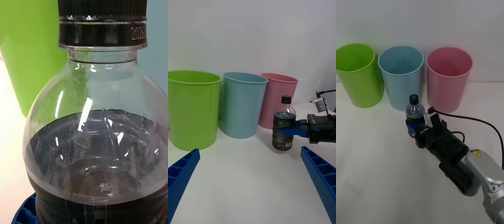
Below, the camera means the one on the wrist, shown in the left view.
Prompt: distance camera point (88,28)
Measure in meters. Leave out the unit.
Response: 0.076

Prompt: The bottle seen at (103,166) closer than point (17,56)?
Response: yes

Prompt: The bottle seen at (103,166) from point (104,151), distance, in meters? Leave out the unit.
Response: 0.005

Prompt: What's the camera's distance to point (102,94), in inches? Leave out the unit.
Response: 3.2

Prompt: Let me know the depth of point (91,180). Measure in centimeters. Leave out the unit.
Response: 7.8

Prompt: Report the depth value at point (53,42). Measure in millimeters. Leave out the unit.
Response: 290

